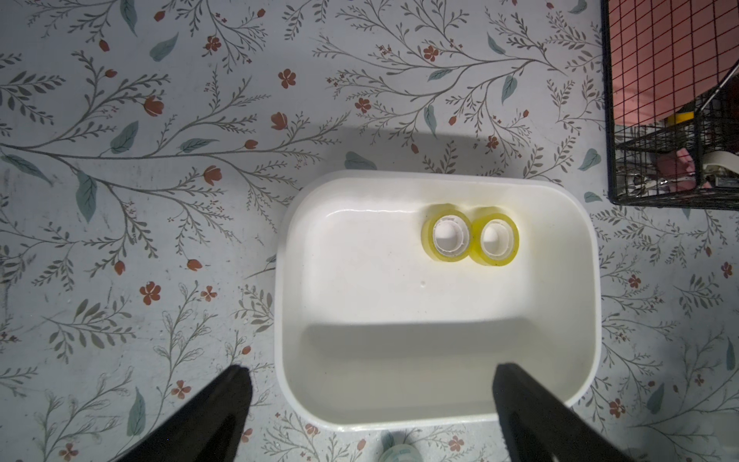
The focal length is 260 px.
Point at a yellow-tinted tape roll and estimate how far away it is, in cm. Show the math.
Pixel: (478, 254)
Edges: (493, 265), (496, 213)
Apparent size = √((496 − 493)² + (265 − 213)²) = 52 px
Physical size ≈ 4.6 cm
Distance from the camera = focal length × physical size ÷ apparent size = 260 × 4.6 ÷ 52 = 23.0 cm
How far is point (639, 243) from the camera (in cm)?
29.2
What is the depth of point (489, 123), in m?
0.275
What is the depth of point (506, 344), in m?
0.259
